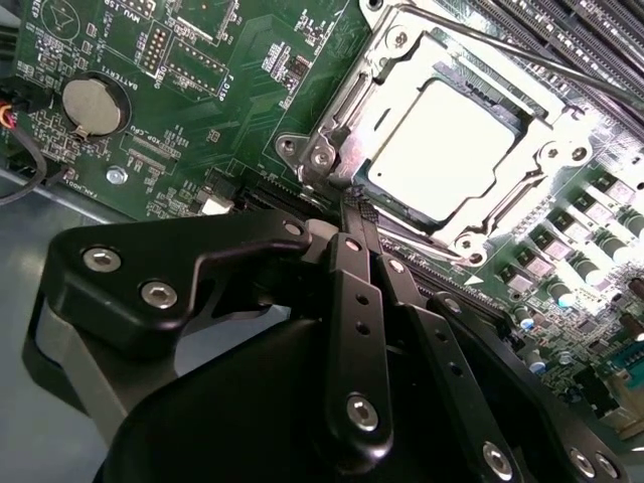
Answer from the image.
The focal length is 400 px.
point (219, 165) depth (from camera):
15.5 cm
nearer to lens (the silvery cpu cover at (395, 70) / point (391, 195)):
the silvery cpu cover at (395, 70)
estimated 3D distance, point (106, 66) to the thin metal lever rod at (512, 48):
13.7 cm
